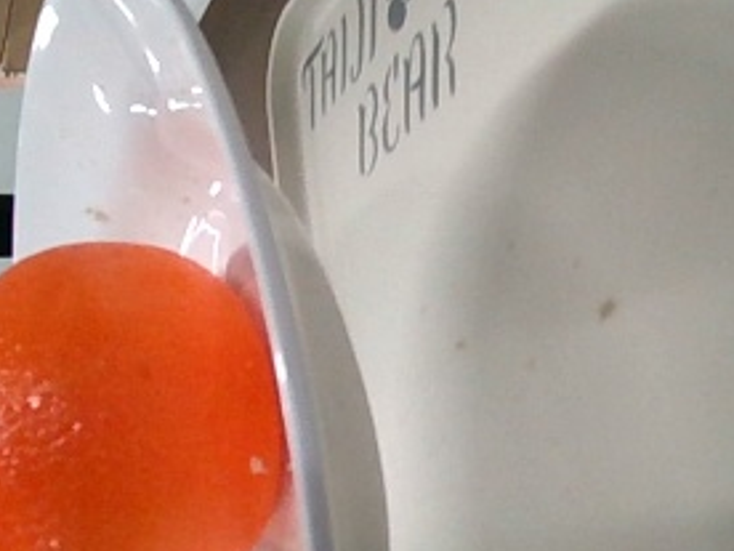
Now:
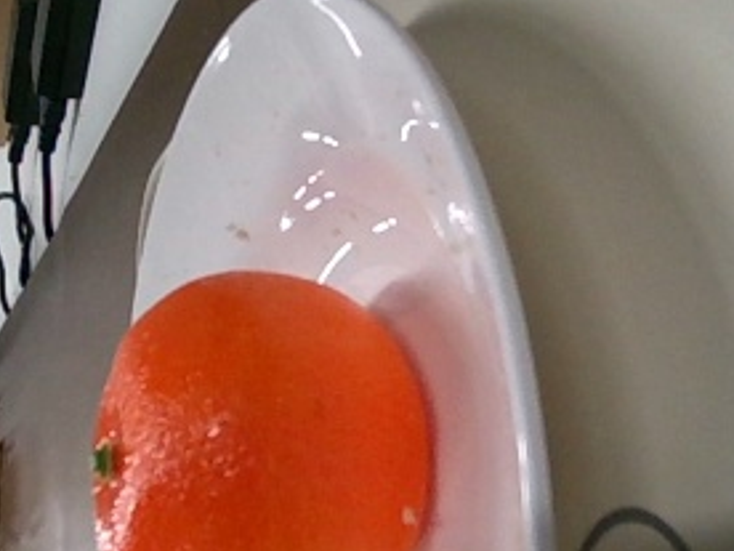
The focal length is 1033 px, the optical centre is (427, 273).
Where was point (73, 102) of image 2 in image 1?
hidden
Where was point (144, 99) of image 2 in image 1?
out of view
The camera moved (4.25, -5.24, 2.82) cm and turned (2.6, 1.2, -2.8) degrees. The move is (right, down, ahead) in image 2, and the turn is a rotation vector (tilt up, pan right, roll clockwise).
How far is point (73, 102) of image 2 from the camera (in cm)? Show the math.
In image 1: hidden, so can't triangulate
Depth by eye ~ 71.1 cm
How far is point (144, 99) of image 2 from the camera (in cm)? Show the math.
In image 1: out of view, so can't triangulate
Depth by eye ~ 48.8 cm
